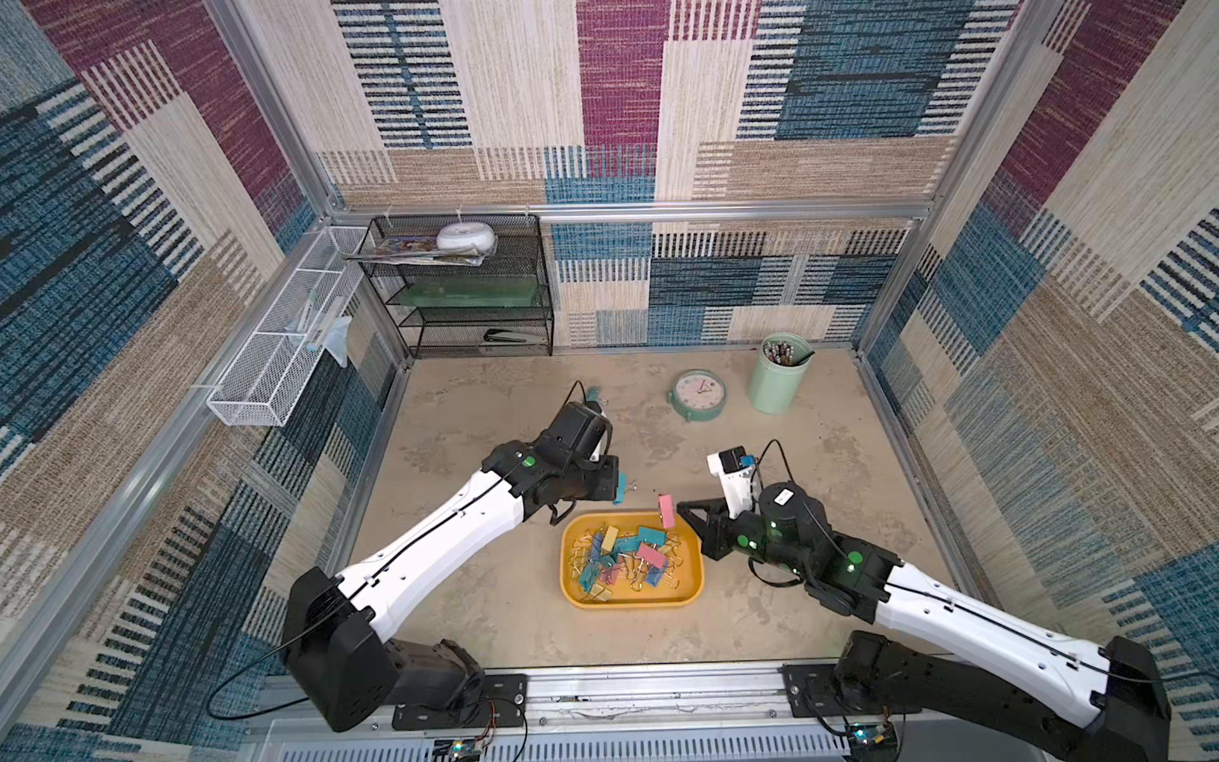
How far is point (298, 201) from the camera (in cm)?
87.8
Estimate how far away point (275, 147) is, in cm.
81.9
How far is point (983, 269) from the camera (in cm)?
85.8
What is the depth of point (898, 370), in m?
1.132
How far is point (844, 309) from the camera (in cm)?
118.7
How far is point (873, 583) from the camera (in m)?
0.533
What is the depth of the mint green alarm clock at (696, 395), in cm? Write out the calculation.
Opposite edges: (666, 395), (726, 395)
Real span ≈ 13.6 cm
Apparent span = 726 - 666 = 60 px
Focal length ≈ 480 px
Distance from the camera = focal length * real span / apparent span = 480 * 13.6 / 60 = 108.8 cm
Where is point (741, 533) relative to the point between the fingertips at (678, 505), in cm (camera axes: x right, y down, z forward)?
7.1, 1.3, -10.0
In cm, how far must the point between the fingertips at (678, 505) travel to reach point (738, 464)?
13.8
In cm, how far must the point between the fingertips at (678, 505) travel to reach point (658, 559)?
17.4
